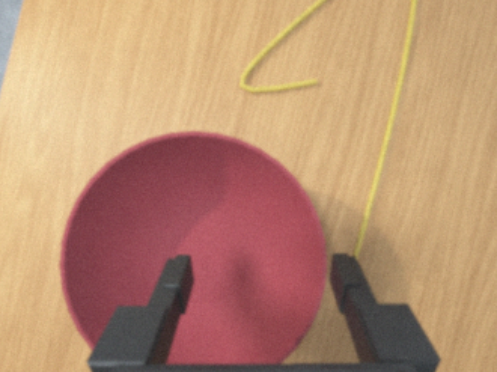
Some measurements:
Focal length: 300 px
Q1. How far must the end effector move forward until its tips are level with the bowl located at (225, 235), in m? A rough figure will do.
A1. 0.09 meters ahead.

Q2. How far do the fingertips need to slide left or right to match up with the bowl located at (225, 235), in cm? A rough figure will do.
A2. 3 centimeters to the left, roughly.

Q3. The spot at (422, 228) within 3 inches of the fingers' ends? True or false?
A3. False.

